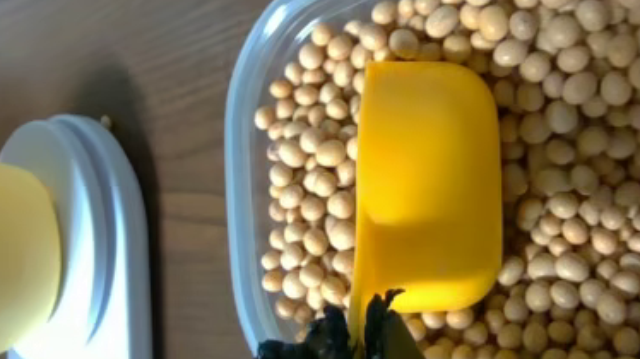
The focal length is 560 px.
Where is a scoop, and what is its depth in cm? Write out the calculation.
Position in the image: (428, 205)
Endpoints: (424, 310), (436, 64)
Apparent span = √((436 - 424)² + (310 - 64)²) = 246 px
True span ≈ 5.7 cm
Depth = focal length × true span / apparent span = 560 × 5.7 / 246 = 13.0 cm
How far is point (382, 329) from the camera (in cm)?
8.3
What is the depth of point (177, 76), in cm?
30.1
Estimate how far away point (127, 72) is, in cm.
33.3
